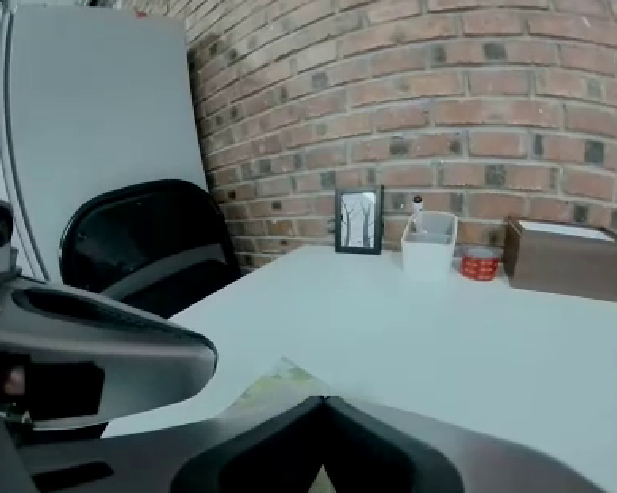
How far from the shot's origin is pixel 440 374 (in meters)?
0.19

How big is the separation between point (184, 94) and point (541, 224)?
92.1 centimetres

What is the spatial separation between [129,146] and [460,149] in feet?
2.42

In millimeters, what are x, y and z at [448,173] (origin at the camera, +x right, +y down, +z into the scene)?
(266, -149, 419)

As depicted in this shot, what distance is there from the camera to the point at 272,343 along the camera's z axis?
0.940 feet

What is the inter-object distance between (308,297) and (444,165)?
36.0cm

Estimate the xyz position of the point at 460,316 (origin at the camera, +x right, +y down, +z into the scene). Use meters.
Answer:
(0.197, 0.086, 0.265)

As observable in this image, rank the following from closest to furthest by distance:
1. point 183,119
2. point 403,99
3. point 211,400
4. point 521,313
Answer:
point 211,400 < point 521,313 < point 403,99 < point 183,119

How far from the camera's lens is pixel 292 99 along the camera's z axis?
1.829ft

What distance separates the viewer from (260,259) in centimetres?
80.6

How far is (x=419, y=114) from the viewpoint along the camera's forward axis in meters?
0.42

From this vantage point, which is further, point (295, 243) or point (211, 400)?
point (295, 243)

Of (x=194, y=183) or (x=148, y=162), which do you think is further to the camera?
(x=194, y=183)

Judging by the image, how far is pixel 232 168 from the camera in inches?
29.36

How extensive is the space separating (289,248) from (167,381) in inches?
24.97

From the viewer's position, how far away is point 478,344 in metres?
0.21

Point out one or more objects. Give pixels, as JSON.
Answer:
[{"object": "pack", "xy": [264, 395]}]

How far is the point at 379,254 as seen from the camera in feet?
1.67
